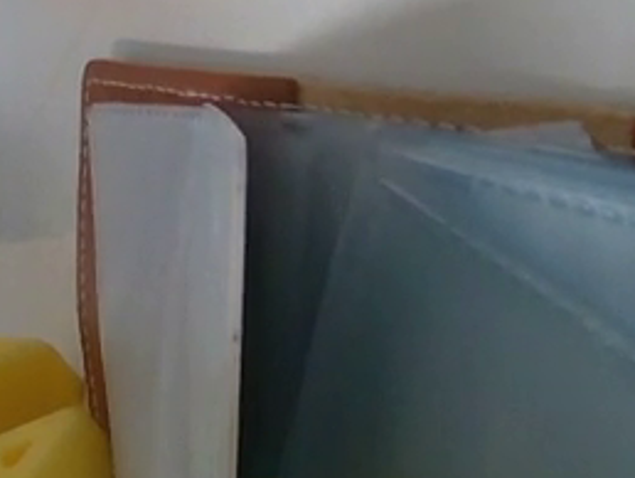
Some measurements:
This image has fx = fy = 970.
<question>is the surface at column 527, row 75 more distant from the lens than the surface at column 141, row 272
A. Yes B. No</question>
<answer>B</answer>
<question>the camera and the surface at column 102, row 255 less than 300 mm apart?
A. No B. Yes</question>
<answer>B</answer>
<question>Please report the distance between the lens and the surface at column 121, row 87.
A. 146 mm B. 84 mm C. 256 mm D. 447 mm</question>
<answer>A</answer>
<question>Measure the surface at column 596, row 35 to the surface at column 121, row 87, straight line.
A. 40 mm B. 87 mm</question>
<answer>B</answer>
